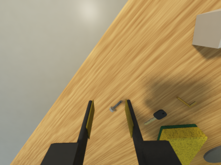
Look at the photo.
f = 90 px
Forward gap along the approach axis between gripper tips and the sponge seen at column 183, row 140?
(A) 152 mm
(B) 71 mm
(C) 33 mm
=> C
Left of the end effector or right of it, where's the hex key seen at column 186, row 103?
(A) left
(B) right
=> B
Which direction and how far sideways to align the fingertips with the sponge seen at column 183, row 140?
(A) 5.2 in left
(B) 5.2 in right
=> B
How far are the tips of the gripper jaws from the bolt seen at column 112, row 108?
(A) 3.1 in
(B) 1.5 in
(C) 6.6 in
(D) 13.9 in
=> A
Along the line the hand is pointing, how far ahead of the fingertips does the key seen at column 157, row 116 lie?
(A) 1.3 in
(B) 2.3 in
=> B
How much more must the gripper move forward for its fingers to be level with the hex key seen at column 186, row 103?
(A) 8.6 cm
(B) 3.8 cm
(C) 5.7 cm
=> C
